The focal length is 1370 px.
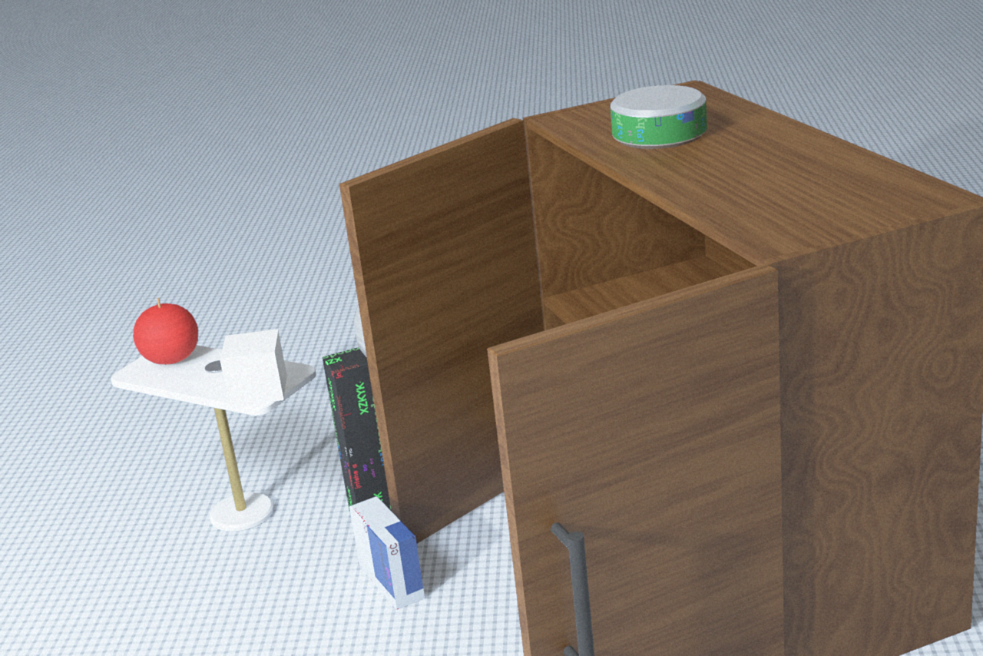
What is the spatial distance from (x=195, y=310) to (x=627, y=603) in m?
1.14

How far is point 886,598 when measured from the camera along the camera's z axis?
43.91 inches

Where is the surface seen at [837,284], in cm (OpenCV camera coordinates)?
(24.7, -3.1, 97.7)

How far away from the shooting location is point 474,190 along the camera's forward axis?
1303mm

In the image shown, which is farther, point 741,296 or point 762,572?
point 762,572

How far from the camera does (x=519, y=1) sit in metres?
3.66

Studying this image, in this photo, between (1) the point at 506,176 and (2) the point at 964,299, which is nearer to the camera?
(2) the point at 964,299

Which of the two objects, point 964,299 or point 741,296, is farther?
point 964,299

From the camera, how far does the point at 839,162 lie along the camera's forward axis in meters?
1.12

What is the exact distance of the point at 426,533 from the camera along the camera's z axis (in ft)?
4.51

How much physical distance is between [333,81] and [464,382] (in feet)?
6.11

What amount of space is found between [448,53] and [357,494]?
2.00m

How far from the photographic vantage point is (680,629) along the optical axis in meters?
1.02

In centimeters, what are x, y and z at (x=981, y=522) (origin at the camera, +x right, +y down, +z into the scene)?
(46.8, 18.6, 130.5)

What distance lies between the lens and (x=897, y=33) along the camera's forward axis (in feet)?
9.69

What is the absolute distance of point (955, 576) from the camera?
3.729ft

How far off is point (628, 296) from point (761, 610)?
420 millimetres

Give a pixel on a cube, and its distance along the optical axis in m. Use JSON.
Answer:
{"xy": [253, 367], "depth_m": 1.297}
